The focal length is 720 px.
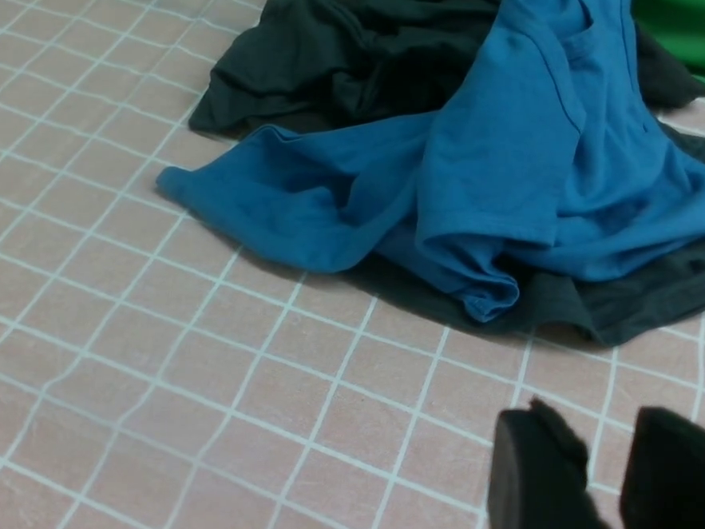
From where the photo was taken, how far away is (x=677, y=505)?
0.101 m

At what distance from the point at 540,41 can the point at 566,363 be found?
0.188m

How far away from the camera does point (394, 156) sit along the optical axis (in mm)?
451

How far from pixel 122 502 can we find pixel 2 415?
0.293 feet

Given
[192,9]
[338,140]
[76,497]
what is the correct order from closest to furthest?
[76,497]
[338,140]
[192,9]

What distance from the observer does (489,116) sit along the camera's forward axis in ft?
1.348

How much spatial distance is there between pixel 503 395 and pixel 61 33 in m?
0.472

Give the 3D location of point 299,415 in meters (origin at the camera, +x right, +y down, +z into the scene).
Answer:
(-0.030, 0.086, 0.411)

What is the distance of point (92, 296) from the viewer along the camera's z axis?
453mm

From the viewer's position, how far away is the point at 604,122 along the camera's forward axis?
46.5 centimetres

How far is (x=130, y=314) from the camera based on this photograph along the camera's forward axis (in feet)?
1.465

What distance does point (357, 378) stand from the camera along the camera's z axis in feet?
1.401

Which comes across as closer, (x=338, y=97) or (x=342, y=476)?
(x=342, y=476)

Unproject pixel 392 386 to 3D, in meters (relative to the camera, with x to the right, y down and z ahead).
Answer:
(0.023, 0.072, 0.425)

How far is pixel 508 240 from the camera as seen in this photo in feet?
1.406

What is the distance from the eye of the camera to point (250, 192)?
49.7 centimetres

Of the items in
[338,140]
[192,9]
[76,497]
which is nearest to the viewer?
[76,497]

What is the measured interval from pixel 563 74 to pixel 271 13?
238 mm

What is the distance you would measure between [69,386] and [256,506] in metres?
0.132

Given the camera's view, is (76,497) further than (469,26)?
No

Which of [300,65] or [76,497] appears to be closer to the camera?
[76,497]

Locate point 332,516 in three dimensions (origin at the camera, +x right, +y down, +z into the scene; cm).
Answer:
(-1.0, 13.1, 37.6)

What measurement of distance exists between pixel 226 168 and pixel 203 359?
0.148 meters
